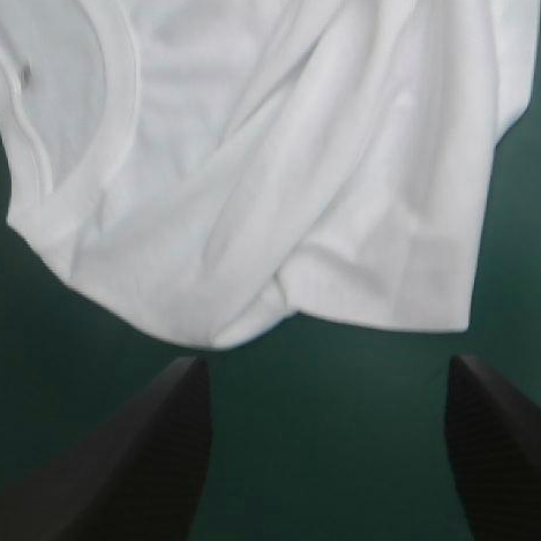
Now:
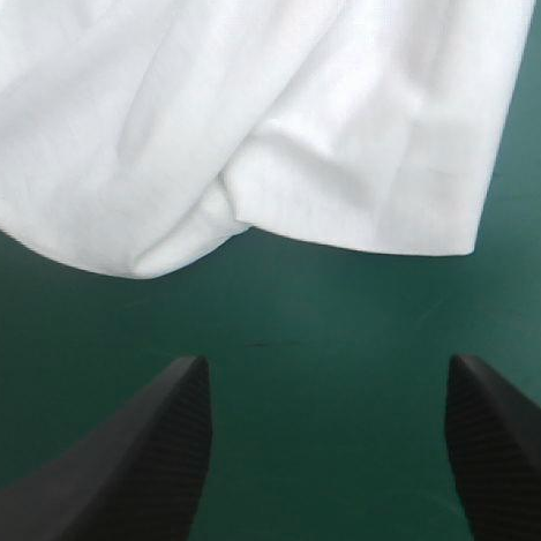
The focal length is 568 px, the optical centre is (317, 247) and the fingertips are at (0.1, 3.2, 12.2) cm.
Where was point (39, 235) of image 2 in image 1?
[145, 317]
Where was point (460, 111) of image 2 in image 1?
[447, 228]
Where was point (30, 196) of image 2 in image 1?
[139, 290]
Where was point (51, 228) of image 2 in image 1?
[154, 312]
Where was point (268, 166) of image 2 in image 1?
[309, 268]
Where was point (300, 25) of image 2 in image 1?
[330, 174]
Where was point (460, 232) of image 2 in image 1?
[456, 313]
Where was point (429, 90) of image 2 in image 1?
[423, 216]
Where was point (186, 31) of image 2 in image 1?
[251, 179]
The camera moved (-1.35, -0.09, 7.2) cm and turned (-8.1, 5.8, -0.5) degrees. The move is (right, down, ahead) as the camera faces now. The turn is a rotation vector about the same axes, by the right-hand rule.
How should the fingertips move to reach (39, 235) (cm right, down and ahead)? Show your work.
In image 1: (145, 317)
Lens distortion: small
With the camera's turn undone = (145, 317) rotated by (8.1, -5.8, 0.5) degrees = (81, 236)
Parallax in x = 81 - 39 = 42 px
Pixels from centre = 81 - 317 = -236 px
Depth = (focal length × move right - pixels from centre × move ahead) / parallax = (568 × (-1.35) - (-236) × 7.2) / 42 = (-766.8 - (-1699.2)) / 42 = 932.4 / 42 = 22.2 cm
Right of the camera ≈ -10.7 cm
Down from the camera ≈ -0.5 cm
Offset = (right, down, depth) - fingertips = (-10.7, -0.5, 22.2) - (0.1, 3.2, 12.2) = (-10.8, -3.7, 10.0) cm
Between the fingers? no
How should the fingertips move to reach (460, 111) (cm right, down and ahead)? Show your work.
In image 1: (447, 228)
Lens distortion: small
With the camera's turn undone = (447, 228) rotated by (8.1, -5.8, 0.5) degrees = (390, 149)
Parallax in x = 390 - 460 = -70 px
Pixels from centre = 390 - 317 = 73 px
Depth = (focal length × move right - pixels from centre × move ahead) / parallax = (568 × (-1.35) - 73 × 7.2) / (-70) = (-766.8 - 525.6) / (-70) = -1292.4 / (-70) = 18.5 cm
Right of the camera = (x - centre x) × depth / focal length = (460 - 317) × 18.5 / 568 = 4.7 cm
Down from the camera = (y - centre y) × depth / focal length = (111 - 247) × 18.5 / 568 = -4.4 cm
Offset = (right, down, depth) - fingertips = (4.7, -4.4, 18.5) - (0.1, 3.2, 12.2) = (4.6, -7.6, 6.3) cm
Between the fingers? no
